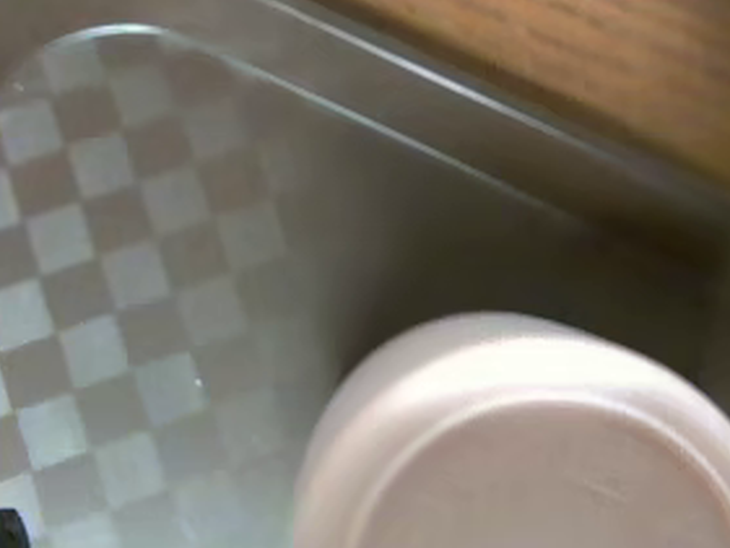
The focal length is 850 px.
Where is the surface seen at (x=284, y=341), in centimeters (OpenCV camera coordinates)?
(-1.6, 1.4, 17.7)

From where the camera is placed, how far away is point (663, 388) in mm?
91

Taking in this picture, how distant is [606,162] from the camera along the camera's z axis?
0.174m

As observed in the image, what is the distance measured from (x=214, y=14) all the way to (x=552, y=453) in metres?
0.132

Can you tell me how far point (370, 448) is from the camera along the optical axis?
9.2 centimetres

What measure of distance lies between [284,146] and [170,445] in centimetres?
6.6

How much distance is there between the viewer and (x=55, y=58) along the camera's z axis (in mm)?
189

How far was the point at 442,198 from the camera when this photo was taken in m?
0.179

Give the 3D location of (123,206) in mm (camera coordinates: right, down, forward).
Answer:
(-50, -14, 183)

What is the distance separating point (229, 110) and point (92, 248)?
0.041 m

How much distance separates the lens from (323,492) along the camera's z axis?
0.093 meters

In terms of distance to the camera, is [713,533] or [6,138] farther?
[6,138]

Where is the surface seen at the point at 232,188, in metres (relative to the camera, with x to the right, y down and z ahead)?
(-0.027, -0.018, 0.182)

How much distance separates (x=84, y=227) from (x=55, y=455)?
47 mm

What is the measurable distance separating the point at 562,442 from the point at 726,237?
0.336 feet

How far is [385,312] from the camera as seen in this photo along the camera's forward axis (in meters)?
0.177

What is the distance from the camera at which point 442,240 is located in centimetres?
17.8

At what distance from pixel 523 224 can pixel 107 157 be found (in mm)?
89

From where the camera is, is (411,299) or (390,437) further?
(411,299)

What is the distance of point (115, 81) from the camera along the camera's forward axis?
18.7cm
